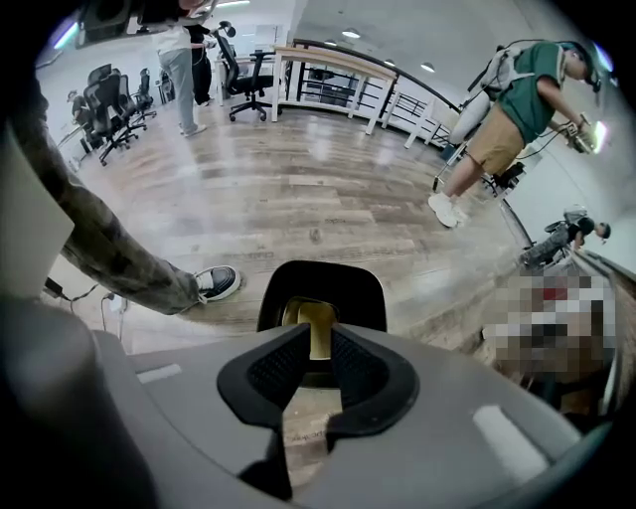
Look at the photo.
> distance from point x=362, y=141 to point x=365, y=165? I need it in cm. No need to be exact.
59cm.
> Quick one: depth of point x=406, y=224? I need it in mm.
835mm.
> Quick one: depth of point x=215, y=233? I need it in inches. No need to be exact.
23in.
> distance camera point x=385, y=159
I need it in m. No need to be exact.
1.26m.
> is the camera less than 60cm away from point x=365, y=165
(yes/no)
No.
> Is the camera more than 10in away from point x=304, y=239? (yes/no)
Yes.
